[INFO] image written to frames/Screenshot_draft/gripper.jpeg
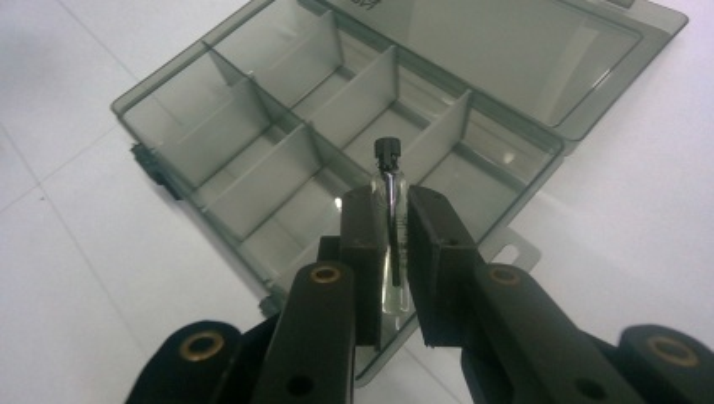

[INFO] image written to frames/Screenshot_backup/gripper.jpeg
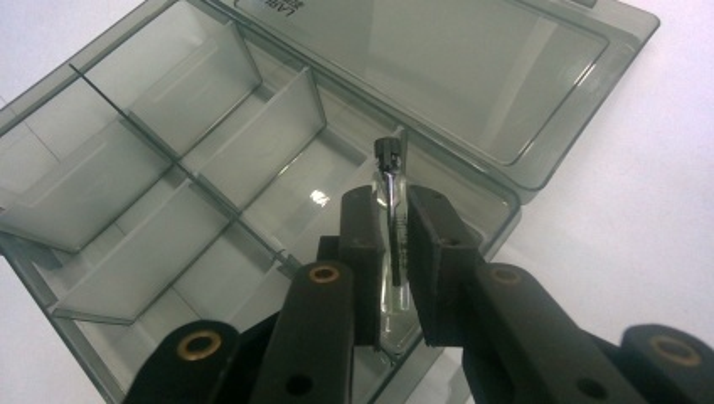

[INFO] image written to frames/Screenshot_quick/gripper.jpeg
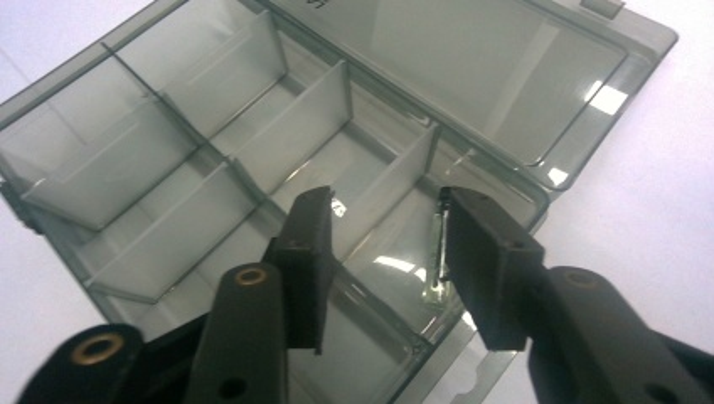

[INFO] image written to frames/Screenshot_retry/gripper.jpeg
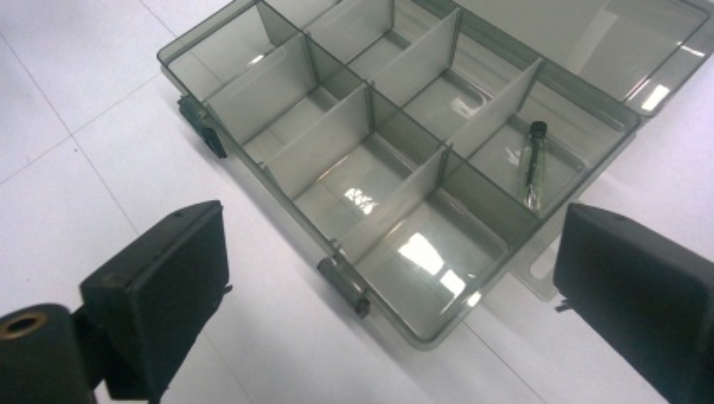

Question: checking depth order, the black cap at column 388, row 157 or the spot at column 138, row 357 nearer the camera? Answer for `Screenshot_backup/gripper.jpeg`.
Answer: The black cap at column 388, row 157

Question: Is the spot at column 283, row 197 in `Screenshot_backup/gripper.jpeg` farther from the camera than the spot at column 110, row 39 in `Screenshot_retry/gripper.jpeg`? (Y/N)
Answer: N

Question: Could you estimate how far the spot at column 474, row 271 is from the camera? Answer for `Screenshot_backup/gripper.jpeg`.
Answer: Approximately 7.4cm

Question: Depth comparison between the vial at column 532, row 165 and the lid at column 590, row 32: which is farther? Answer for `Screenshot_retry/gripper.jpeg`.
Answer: The lid

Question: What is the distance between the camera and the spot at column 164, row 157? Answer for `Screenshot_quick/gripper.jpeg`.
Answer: Approximately 17.4cm

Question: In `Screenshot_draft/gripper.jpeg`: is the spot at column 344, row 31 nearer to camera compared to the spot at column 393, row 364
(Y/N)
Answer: N

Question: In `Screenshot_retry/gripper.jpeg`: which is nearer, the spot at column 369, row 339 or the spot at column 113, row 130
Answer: The spot at column 369, row 339

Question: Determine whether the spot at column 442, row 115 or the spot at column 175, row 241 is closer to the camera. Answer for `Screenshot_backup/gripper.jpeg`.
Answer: The spot at column 175, row 241

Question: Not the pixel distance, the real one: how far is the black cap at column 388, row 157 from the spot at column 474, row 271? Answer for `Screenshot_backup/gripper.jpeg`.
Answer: Approximately 3.7cm

